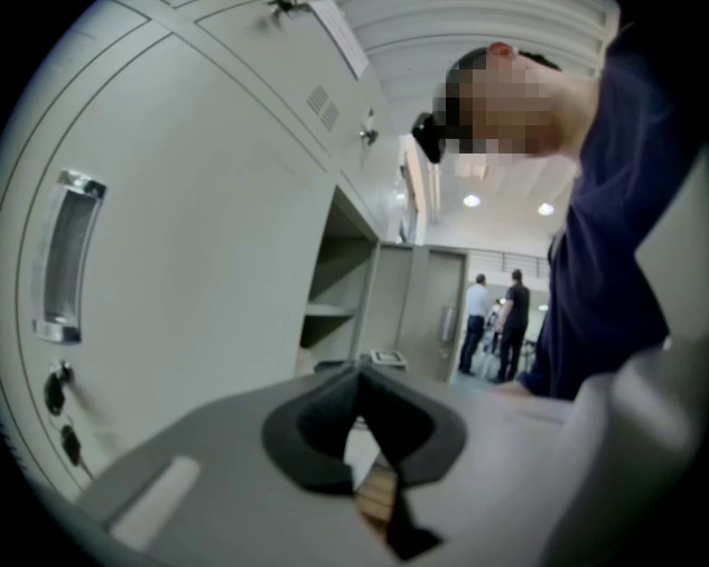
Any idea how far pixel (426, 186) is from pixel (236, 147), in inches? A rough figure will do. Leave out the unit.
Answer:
211
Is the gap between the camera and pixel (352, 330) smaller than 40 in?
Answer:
yes
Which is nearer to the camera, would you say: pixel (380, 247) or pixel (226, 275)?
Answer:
pixel (226, 275)
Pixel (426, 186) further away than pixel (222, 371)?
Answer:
yes
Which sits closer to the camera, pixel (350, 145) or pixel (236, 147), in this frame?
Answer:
pixel (236, 147)
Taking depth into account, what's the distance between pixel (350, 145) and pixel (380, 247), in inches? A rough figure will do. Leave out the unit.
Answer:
11
